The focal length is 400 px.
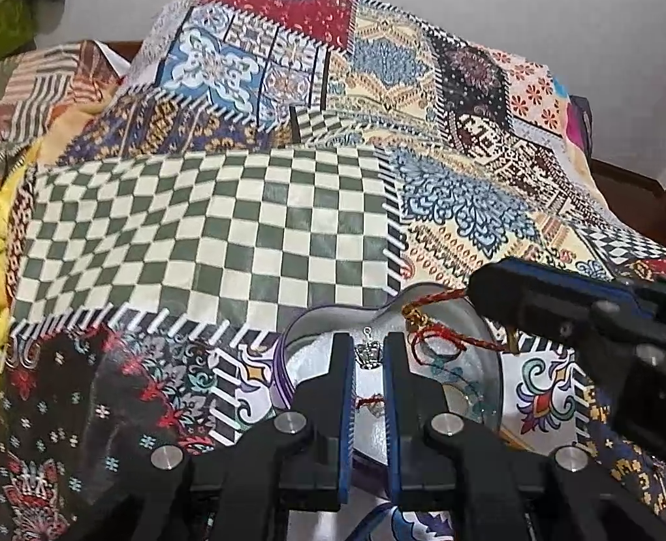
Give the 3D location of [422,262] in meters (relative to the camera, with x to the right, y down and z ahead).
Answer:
(0.051, -0.004, 0.224)

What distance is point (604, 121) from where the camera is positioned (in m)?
1.432

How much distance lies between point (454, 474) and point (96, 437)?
15.6 cm

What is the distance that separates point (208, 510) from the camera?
0.217 feet

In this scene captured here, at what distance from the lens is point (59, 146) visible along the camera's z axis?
1.163 ft

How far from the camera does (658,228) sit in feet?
5.025

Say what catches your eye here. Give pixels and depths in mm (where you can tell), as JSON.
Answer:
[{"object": "quilt", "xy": [213, 230], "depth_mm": 205}, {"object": "small silver charm", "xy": [367, 355], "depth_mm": 179}, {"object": "red thread", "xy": [367, 401]}, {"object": "heart-shaped tray", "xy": [439, 311], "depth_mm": 186}]

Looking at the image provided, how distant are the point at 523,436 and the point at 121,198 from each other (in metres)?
0.278

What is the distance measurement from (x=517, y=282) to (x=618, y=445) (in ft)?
0.635

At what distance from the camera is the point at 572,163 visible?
606mm

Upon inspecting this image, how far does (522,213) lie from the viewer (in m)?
0.269

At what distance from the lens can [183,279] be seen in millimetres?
188

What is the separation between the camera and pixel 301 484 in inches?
2.78

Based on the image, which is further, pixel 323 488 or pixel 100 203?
pixel 100 203

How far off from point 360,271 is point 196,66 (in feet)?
1.099

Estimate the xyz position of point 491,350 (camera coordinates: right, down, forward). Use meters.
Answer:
(0.073, 0.038, 0.173)
